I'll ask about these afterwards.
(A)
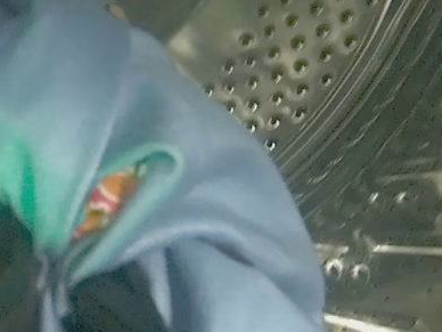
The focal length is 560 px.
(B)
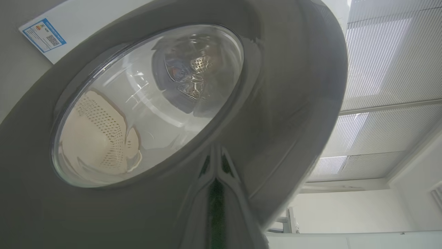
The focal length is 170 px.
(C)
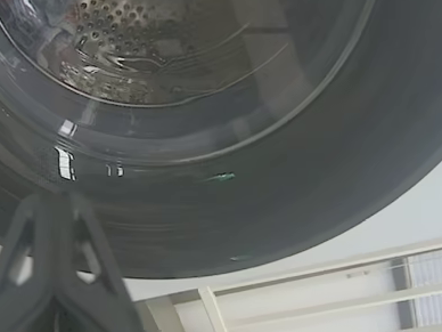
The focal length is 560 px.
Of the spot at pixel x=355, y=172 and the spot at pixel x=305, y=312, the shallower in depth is the spot at pixel x=355, y=172.
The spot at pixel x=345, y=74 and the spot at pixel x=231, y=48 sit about 83 millimetres from each other.
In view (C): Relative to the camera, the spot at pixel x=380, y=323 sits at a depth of 1931 millimetres.
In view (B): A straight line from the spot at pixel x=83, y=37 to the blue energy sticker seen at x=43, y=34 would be 98 millimetres long.
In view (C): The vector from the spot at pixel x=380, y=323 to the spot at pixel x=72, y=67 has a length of 1713 millimetres.
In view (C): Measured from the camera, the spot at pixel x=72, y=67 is 434 millimetres away.
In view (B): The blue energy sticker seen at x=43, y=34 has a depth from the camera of 372 millimetres.
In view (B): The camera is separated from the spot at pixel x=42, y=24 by 356 millimetres.
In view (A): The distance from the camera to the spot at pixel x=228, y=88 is 334 millimetres.
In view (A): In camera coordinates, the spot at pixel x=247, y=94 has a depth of 339 millimetres.
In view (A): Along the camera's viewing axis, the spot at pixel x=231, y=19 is 312 millimetres out.
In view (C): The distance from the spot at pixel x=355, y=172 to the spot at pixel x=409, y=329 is 1635 millimetres.
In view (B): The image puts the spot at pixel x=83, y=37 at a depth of 385 millimetres.
